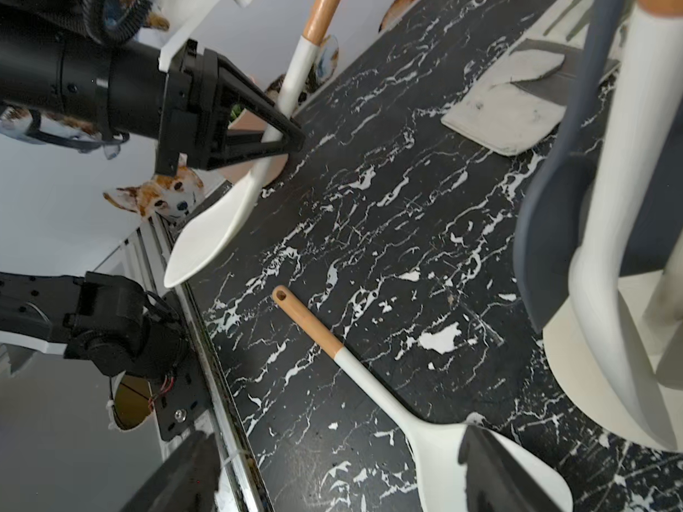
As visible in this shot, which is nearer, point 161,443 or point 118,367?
point 118,367

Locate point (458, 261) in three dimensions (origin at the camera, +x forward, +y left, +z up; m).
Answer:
(0.398, -0.125, -0.005)

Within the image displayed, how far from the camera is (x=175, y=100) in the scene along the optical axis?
21.4 cm

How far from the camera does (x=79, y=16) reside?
0.194m

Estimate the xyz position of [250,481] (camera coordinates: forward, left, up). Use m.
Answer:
(0.386, 0.092, -0.213)

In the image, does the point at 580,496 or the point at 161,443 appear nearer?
the point at 580,496

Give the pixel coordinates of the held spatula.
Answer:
[216,228]

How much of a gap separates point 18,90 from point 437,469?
37.1 cm

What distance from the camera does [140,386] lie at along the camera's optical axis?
0.505 m

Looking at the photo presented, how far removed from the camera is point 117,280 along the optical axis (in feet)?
1.405

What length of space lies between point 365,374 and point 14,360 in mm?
687

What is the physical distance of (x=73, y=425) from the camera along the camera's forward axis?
1.756 feet

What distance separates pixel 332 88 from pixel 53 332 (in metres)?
0.537

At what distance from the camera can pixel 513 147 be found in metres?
0.427

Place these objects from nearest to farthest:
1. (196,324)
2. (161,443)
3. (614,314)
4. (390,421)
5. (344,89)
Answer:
1. (614,314)
2. (390,421)
3. (161,443)
4. (196,324)
5. (344,89)

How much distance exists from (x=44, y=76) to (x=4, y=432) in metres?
0.648

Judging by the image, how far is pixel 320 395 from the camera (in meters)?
0.397

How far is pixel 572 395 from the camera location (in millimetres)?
299
